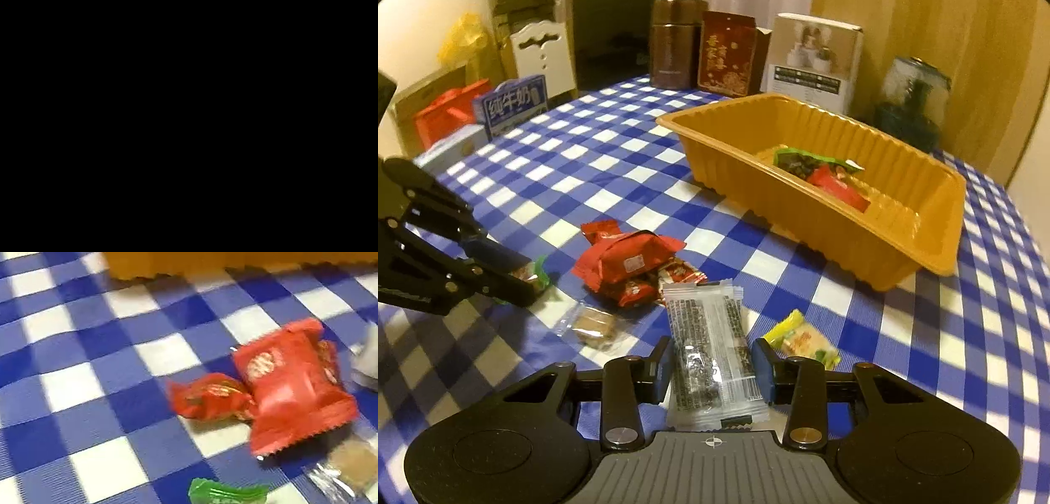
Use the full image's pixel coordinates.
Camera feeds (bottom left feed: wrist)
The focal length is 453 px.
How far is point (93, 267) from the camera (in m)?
0.296
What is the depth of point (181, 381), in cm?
23.2
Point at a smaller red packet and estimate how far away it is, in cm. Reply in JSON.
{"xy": [209, 395], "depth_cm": 20.0}
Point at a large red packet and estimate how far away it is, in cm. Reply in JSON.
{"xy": [293, 389], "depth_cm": 18.7}
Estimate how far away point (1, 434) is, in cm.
19.7
